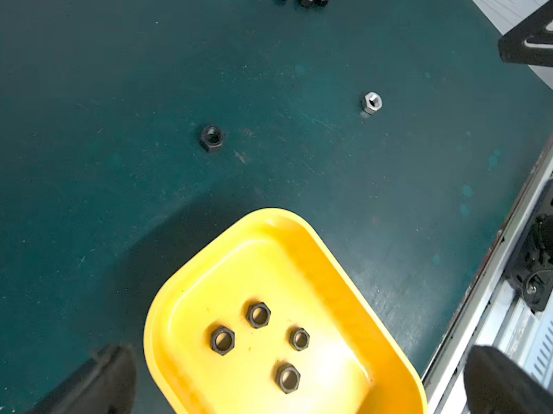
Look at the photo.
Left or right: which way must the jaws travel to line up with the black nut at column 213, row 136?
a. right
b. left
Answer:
b.
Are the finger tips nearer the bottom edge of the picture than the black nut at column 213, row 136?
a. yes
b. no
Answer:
a.
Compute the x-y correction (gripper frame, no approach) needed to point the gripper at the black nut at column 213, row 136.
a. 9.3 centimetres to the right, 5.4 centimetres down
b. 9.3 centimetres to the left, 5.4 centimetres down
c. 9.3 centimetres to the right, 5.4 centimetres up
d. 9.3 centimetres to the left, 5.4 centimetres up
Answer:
b.
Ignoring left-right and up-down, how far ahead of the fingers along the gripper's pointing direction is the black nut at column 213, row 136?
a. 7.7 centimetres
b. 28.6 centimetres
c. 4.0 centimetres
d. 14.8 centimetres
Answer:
b.
